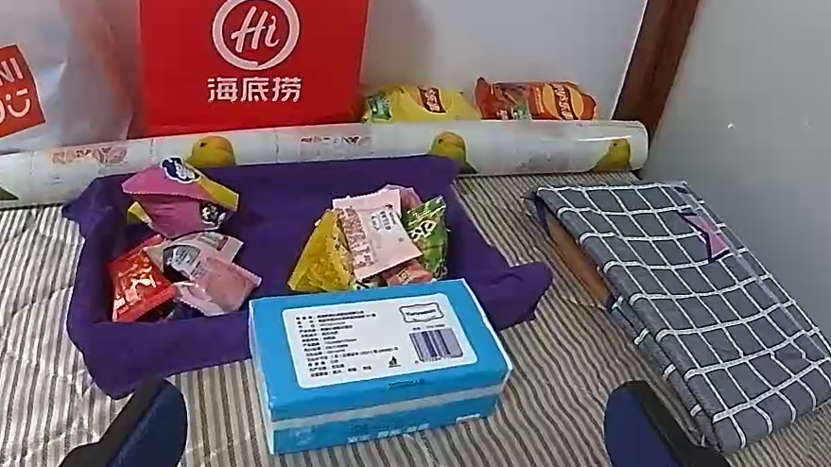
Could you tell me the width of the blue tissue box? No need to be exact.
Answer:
~98 mm
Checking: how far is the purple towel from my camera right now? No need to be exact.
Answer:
~556 mm
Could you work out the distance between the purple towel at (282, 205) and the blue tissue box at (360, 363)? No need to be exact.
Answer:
~252 mm
